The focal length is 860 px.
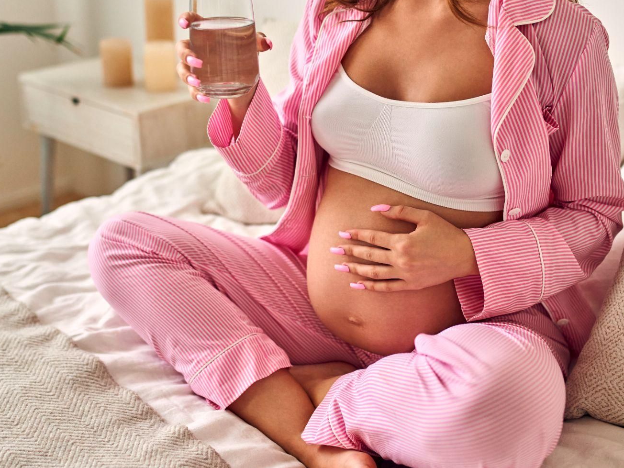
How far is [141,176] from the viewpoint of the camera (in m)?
2.12

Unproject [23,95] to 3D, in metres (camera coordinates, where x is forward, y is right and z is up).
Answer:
(2.72, -0.92, 0.44)

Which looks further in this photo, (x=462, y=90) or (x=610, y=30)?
(x=610, y=30)

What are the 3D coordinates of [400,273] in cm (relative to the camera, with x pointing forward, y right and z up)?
(121, 12, -6)

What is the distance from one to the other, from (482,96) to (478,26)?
0.12 meters

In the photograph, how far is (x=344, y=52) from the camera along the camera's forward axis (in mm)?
1355

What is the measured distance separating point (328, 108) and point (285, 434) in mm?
494

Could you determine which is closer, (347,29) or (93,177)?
(347,29)

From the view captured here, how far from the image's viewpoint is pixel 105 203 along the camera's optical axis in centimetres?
193

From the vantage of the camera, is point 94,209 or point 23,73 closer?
point 94,209

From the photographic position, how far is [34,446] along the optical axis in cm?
115

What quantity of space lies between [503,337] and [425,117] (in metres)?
0.33

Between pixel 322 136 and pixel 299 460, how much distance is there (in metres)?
0.49

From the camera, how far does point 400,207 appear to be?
4.02 ft

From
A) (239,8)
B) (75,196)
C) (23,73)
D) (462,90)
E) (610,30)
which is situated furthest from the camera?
(75,196)

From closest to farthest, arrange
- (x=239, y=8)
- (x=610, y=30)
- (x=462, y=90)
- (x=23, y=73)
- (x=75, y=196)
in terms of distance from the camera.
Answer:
(x=239, y=8) < (x=462, y=90) < (x=610, y=30) < (x=23, y=73) < (x=75, y=196)

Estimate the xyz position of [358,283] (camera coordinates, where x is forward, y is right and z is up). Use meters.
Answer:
(1.25, 0.07, -0.07)

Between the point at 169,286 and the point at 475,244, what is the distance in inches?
18.9

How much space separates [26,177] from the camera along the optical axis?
10.4 feet

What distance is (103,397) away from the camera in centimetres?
126

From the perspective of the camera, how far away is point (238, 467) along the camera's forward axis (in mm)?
1140

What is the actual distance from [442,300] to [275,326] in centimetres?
29

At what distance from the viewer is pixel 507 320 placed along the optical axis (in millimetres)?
1278
